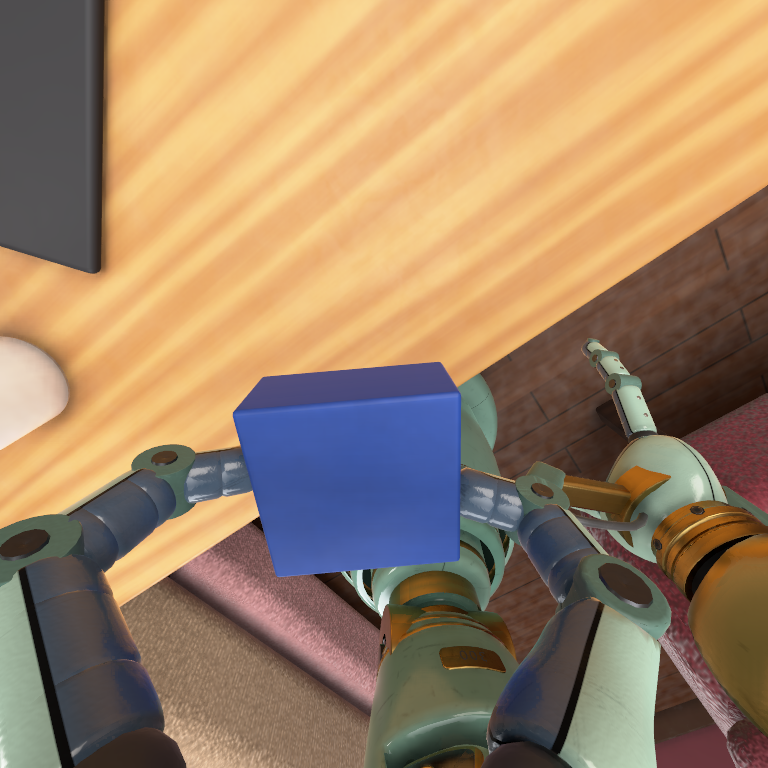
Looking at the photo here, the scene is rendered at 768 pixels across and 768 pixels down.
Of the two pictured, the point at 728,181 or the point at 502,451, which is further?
the point at 502,451

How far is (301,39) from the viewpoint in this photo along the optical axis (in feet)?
1.04

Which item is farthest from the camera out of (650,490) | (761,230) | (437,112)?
(761,230)

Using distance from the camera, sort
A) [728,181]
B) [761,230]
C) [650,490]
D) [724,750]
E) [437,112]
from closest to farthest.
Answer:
1. [650,490]
2. [437,112]
3. [728,181]
4. [761,230]
5. [724,750]

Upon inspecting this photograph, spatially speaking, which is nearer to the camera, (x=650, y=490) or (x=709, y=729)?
(x=650, y=490)

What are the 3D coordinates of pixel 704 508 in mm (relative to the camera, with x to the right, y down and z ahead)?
(118, 46, 125)

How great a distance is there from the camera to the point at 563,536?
6.3 centimetres

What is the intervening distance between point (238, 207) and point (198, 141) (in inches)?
2.62

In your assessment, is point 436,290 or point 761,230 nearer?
point 436,290

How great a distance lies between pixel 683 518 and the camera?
0.13m

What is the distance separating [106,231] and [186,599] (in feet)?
2.73

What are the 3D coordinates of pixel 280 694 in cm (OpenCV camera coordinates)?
(-26.3, 78.8, 86.5)

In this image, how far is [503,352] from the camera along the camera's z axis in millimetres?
438

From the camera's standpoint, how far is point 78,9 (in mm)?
291

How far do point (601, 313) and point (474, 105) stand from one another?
757 mm

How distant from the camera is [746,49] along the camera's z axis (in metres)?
0.33

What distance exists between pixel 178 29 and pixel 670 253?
1.06 metres

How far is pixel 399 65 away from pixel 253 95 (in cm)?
14.4

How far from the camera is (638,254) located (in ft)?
1.30

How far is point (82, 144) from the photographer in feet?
1.08

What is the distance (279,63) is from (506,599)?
1.64m

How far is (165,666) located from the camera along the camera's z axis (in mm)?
700

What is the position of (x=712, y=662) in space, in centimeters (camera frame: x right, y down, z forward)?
(10.8, 9.1, 11.2)
